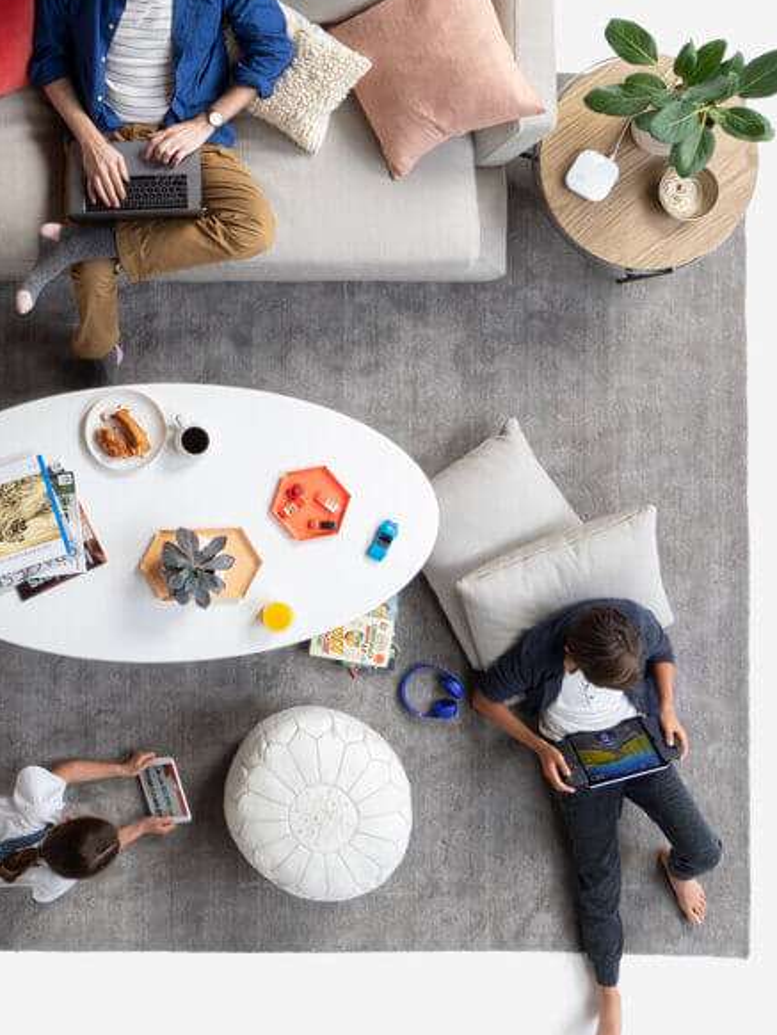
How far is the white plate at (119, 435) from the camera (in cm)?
250.2
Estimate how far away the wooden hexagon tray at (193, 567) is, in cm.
249.2
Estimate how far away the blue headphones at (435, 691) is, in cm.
297.1
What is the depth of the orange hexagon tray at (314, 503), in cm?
251.8
